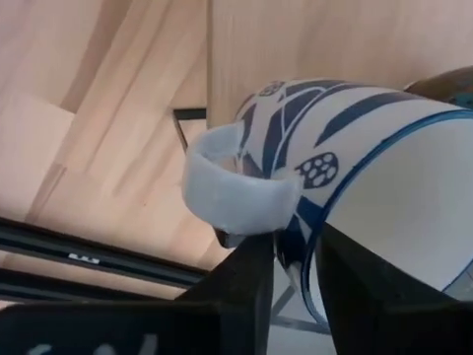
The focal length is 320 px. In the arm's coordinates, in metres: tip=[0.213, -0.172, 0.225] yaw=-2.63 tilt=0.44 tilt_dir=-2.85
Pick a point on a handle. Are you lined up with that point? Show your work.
Handle: pixel (235, 192)
Spot straight below the gripper: (173, 99)
Error right in the image: about -0.020 m (as if seen from straight overhead; perspective puts the point's pixel right of the landing spot)
Error up in the image: about 0.018 m (as if seen from straight overhead; perspective puts the point's pixel below the landing spot)
Image right, in the arm's axes = (cos(yaw), sin(yaw)) = (cos(-2.63), sin(-2.63)) = (-0.872, -0.490)
Image up, in the arm's axes = (-sin(yaw), cos(yaw)) = (0.490, -0.872)
Move = error right * image right + error up * image up = -0.020 * (-0.872, -0.490) + 0.018 * (0.490, -0.872) = (0.026, -0.006) m
Target = tip + move = (0.213, -0.172) + (0.026, -0.006) = (0.239, -0.178) m
Distance to move = sqrt(0.026^2 + (-0.006)^2) = 0.027 m
Lined up (within 0.02 m)? 0.027 >= 0.02, so no
